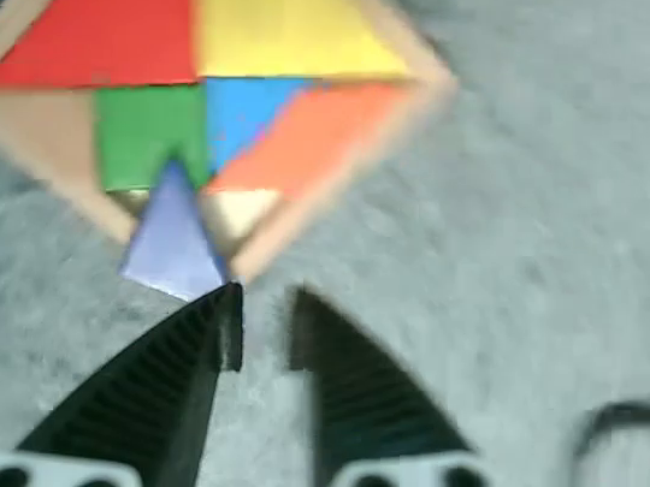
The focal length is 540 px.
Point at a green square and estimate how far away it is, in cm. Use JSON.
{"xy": [148, 125], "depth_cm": 17.9}
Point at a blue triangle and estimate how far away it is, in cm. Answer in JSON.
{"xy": [172, 257], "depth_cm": 19.1}
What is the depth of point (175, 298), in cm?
21.2
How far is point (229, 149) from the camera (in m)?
0.185
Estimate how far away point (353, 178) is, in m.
0.203
